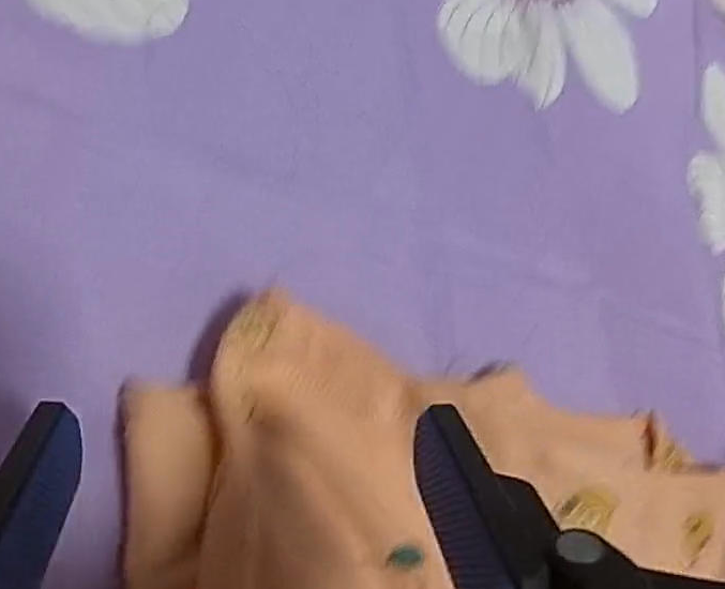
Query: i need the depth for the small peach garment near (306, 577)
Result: about 15.1 centimetres
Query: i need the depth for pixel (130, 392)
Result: about 15.6 centimetres
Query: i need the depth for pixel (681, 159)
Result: about 40.8 centimetres
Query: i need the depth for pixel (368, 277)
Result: about 22.3 centimetres
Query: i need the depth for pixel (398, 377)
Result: about 20.6 centimetres
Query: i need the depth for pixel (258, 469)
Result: about 15.9 centimetres
